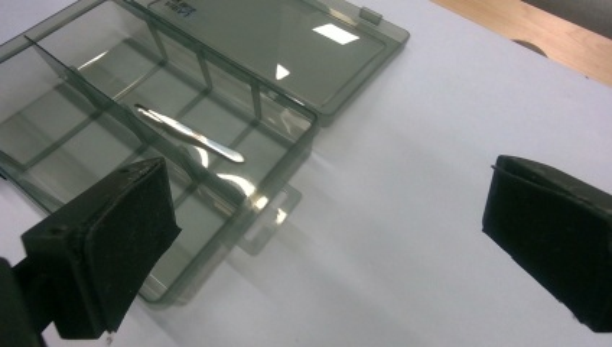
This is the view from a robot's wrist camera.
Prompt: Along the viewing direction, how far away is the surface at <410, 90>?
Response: about 252 mm

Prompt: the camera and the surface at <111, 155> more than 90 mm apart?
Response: yes

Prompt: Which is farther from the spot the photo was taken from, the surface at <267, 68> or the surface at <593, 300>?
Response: the surface at <267, 68>

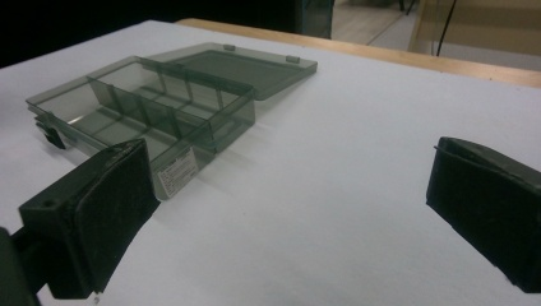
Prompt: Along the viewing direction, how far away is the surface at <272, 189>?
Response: about 223 mm

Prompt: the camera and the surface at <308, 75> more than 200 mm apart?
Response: yes

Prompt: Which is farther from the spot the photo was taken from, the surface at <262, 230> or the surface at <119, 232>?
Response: the surface at <262, 230>

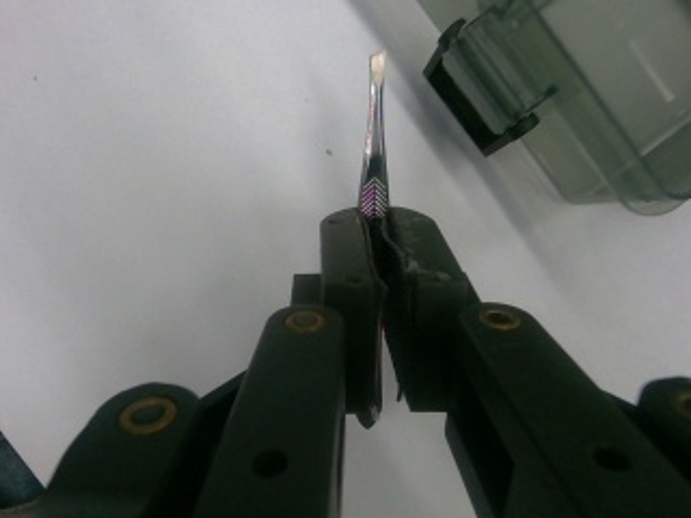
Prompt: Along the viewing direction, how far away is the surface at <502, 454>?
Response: about 63 mm

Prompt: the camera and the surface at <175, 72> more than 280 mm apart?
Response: no

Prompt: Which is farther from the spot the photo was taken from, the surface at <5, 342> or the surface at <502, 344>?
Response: the surface at <5, 342>

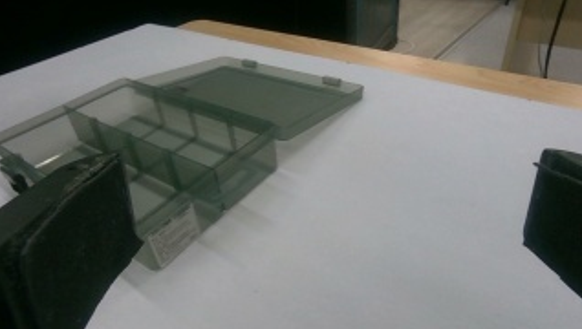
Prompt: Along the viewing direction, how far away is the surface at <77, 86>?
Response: about 500 mm

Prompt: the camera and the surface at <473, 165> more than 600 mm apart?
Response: no

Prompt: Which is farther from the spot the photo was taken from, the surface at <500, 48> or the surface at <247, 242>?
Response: the surface at <500, 48>

